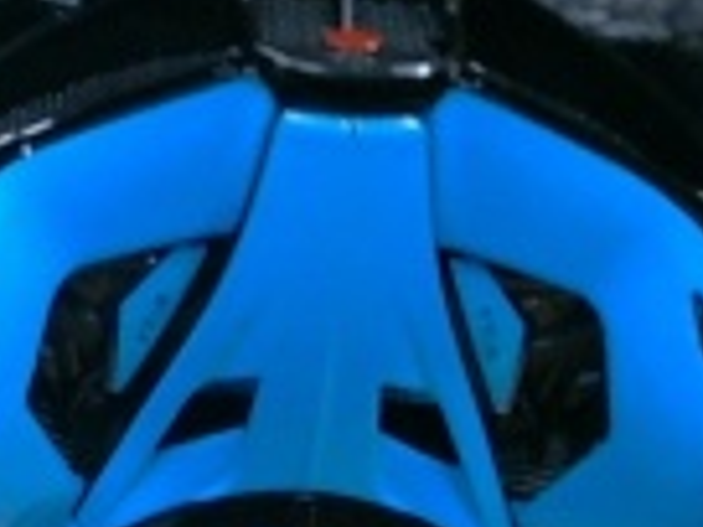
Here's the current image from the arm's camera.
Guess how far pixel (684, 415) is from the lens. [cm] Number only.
7.8
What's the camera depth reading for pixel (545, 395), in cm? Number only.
7.5
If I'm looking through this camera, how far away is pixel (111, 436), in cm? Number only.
7.1
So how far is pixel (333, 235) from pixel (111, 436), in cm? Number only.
1.9
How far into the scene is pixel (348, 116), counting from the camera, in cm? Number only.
6.7
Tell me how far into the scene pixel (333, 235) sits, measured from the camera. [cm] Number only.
6.8
